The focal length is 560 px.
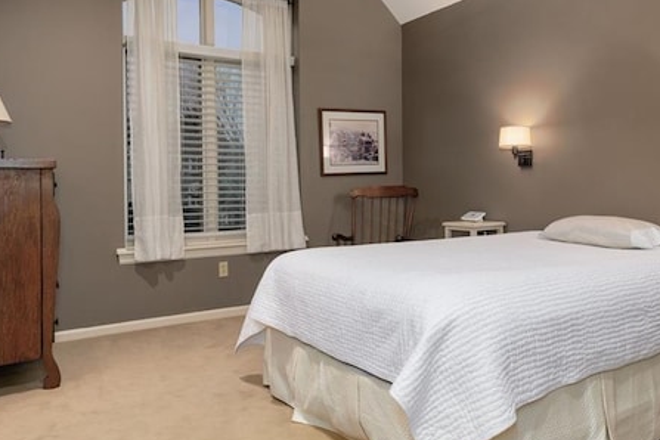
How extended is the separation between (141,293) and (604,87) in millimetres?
3395

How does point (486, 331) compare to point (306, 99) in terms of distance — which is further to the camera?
point (306, 99)

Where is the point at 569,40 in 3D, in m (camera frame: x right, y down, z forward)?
(1.55, -1.16, 3.42)

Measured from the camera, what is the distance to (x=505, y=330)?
1676 mm

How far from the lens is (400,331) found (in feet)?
5.97

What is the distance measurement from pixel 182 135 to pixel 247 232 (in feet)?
2.93

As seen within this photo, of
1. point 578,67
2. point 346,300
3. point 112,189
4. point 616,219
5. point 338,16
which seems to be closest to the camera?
point 346,300

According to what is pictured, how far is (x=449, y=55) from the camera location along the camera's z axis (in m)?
4.45

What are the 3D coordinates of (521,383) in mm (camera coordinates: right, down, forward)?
(585, 495, 1679)

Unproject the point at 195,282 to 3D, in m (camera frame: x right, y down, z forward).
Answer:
(-0.99, 0.46, 4.31)

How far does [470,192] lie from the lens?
4.34 m

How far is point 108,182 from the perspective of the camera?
13.0ft

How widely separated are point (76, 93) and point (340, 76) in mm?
2034

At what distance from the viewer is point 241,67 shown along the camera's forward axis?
176 inches

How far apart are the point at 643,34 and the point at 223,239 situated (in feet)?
10.6

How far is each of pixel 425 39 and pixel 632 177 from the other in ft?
7.50

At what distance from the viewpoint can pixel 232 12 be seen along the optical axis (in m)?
4.47

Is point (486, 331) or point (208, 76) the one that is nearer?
point (486, 331)

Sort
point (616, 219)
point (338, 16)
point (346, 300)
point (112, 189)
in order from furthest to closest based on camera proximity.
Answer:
point (338, 16), point (112, 189), point (616, 219), point (346, 300)

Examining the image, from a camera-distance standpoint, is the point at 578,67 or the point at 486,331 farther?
the point at 578,67

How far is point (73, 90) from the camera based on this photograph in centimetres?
382

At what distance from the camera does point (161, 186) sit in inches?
161

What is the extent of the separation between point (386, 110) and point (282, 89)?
101cm
